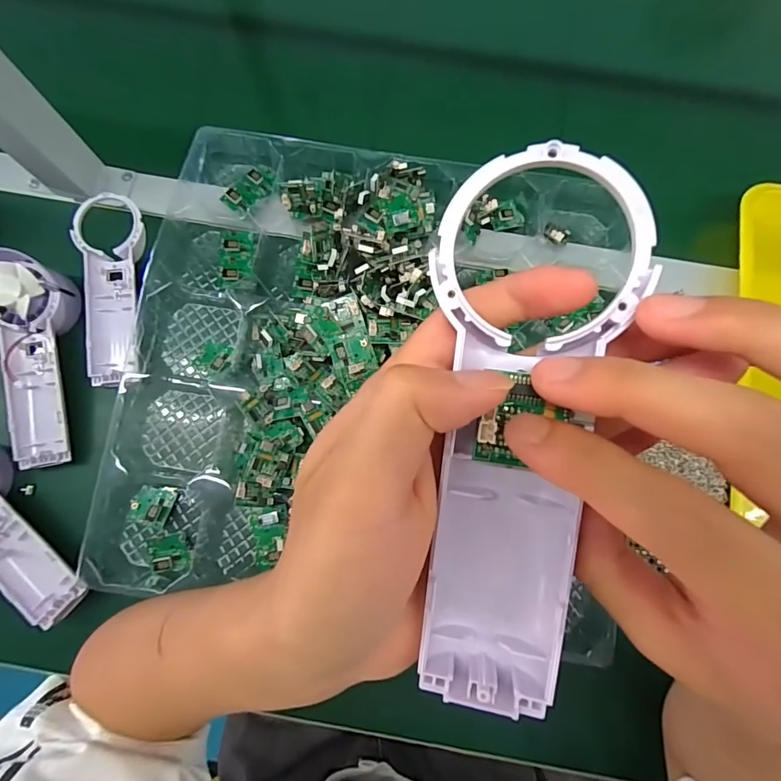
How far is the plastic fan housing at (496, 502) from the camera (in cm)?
13.7
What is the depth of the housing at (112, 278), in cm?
39.3
